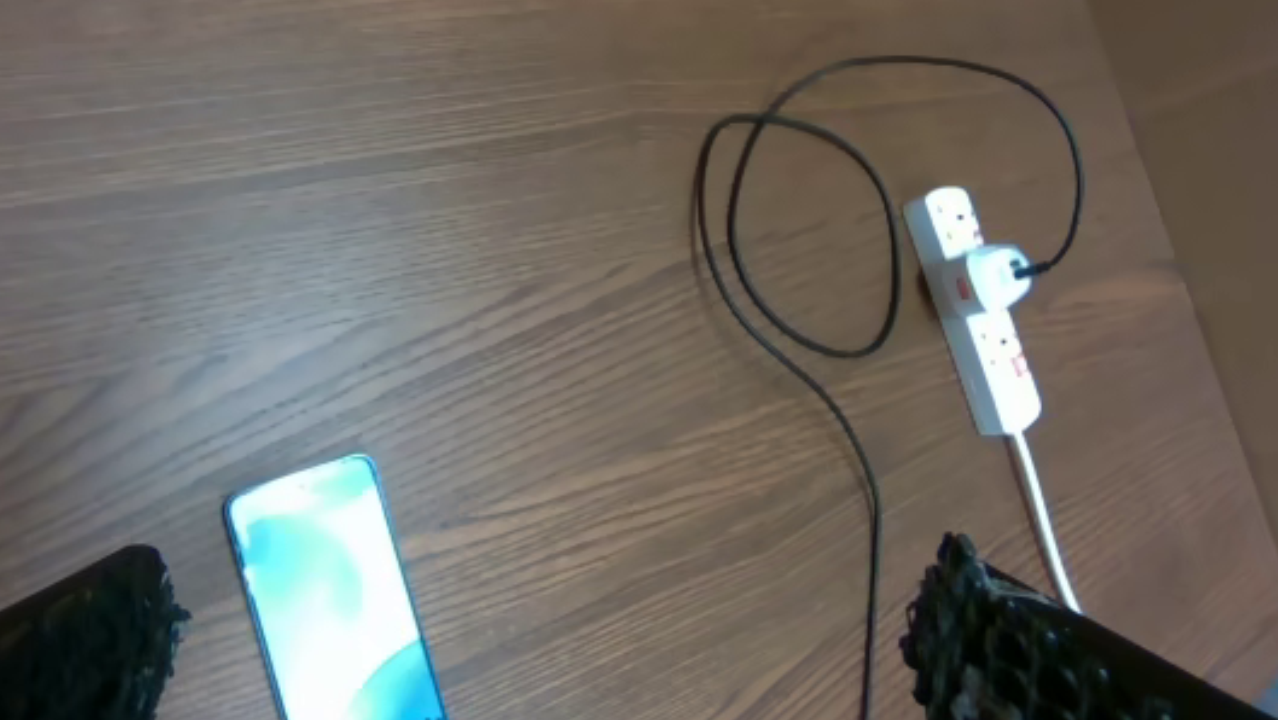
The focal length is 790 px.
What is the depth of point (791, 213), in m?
0.600
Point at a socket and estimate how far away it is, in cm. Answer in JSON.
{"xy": [938, 216], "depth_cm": 64.2}
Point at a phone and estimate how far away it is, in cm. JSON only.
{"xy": [353, 682], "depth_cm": 39.1}
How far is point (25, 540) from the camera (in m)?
0.349
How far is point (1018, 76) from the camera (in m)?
0.786
